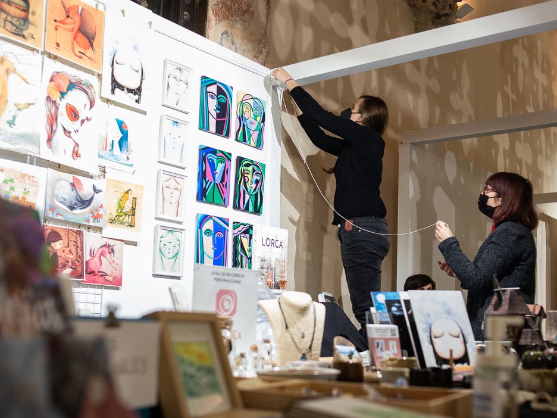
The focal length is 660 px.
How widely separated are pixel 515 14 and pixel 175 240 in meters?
2.34

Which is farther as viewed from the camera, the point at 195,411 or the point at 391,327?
the point at 391,327

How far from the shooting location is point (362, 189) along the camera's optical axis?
4456 millimetres

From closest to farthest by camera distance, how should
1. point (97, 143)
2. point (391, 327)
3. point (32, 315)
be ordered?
point (32, 315)
point (391, 327)
point (97, 143)

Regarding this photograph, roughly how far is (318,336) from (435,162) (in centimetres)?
439

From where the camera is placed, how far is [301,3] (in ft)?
17.8

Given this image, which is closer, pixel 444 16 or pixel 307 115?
pixel 307 115

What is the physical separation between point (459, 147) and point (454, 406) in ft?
22.7

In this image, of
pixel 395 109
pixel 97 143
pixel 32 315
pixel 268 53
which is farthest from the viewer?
pixel 395 109

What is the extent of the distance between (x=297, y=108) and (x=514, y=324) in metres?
3.00

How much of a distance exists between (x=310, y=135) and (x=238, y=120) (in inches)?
27.2

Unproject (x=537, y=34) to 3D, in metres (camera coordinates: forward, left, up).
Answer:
(10.87, -4.35, 2.93)

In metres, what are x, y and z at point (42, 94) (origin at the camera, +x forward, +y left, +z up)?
(2.96, 1.04, 0.51)

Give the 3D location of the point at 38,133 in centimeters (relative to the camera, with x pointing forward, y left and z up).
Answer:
(293, 105, 33)

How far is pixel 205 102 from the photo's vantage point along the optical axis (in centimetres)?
394

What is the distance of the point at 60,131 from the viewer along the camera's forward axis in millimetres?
3032

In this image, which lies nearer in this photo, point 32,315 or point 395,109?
point 32,315

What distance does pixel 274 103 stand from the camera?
15.1 feet

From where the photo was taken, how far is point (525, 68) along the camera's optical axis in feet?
33.9

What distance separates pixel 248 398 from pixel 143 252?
2300 millimetres

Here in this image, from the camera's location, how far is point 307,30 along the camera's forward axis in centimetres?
549

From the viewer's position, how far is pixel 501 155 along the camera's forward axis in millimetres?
9113

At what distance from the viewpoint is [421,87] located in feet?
23.3
